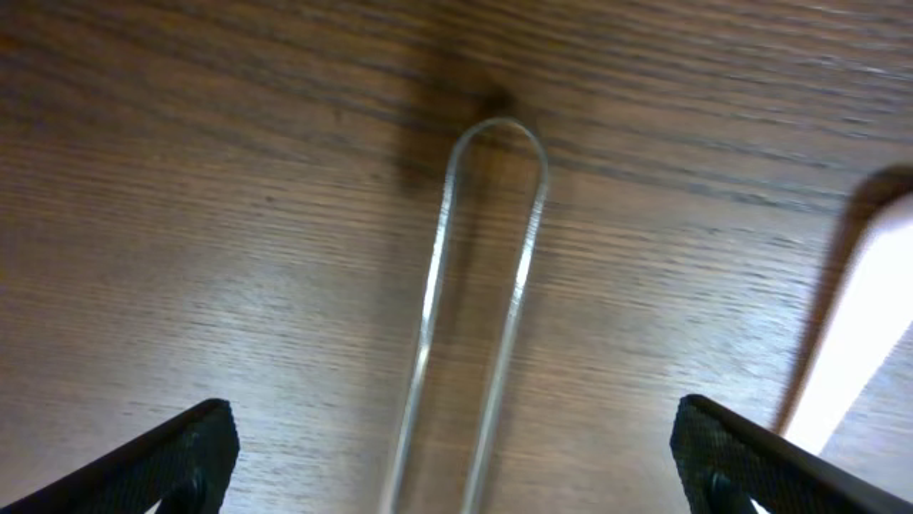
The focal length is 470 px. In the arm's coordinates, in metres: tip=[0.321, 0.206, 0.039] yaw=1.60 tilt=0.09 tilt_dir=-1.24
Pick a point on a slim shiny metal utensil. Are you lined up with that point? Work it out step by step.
Slim shiny metal utensil: at (454, 164)
Going straight down, the gripper lands at: (469, 296)
Gap right in the picture ≈ -0.005 m
Gap up in the picture ≈ 0.040 m
Picture right, in the arm's axes = (cos(yaw), sin(yaw)) = (cos(1.60), sin(1.60)) = (-0.029, 1.000)
Picture up, in the arm's axes = (-sin(yaw), cos(yaw)) = (-1.000, -0.029)
Move = gap right × picture right + gap up × picture up = -0.005 × (-0.029, 1.000) + 0.040 × (-1.000, -0.029) = (-0.040, -0.006) m
Goal = tip + move = (0.321, 0.206) + (-0.040, -0.006) = (0.281, 0.200) m
Length of the move = √((-0.040)² + (-0.006)²) = 0.040 m
Lined up (within 0.02 m)? 0.040 ≥ 0.02, so no
